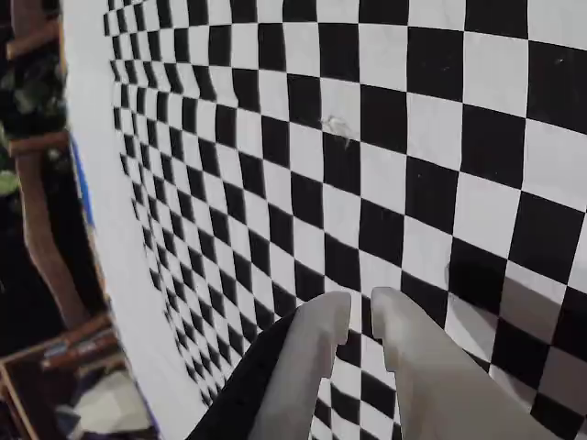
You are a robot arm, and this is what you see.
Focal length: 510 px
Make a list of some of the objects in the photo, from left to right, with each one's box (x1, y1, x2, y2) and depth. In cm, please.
- green plant: [0, 50, 65, 197]; 82.7 cm
- wooden chair: [6, 0, 89, 329]; 52.0 cm
- black and white checkered sheet: [104, 0, 587, 440]; 20.9 cm

